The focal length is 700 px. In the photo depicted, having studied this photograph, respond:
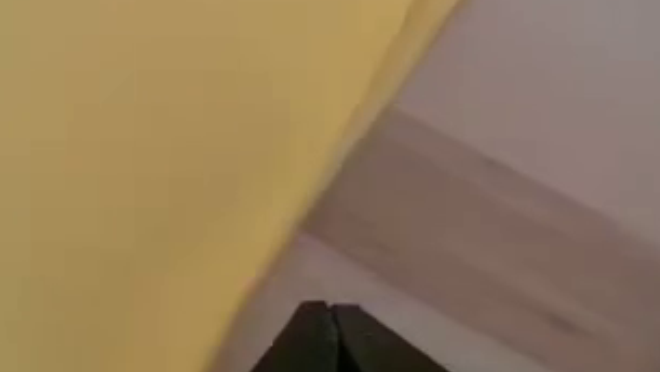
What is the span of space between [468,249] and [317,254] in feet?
0.093

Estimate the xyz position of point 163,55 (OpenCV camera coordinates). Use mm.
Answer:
(-33, -25, 136)

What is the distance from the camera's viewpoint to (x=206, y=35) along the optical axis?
0.452 ft

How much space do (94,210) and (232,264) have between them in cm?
2.8

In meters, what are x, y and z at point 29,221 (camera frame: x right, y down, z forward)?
(-0.057, 0.007, 0.128)

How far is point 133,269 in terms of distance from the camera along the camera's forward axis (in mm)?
128

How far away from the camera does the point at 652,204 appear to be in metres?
0.138

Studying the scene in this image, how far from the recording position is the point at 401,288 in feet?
0.430

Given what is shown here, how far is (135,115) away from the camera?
0.133 metres

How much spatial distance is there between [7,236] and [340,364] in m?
0.075

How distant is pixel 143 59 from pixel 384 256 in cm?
6.0

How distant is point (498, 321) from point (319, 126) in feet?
0.162

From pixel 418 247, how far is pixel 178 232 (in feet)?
0.147

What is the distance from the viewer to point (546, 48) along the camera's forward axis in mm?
143

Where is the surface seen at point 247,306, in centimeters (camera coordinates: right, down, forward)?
(-1.5, 2.2, 12.8)

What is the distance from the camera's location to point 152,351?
125 millimetres

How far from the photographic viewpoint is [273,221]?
0.131 meters

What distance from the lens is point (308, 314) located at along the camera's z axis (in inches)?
3.93
